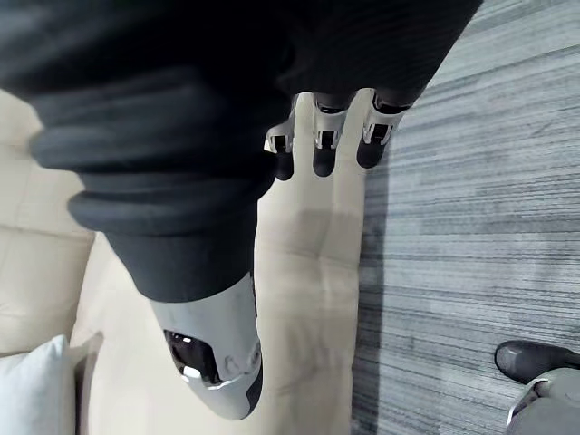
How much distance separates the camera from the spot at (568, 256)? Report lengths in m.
0.450

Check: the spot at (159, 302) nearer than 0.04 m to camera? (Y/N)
N

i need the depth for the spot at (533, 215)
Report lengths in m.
0.489

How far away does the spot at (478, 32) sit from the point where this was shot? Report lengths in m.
0.610

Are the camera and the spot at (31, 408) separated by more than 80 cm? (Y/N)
N

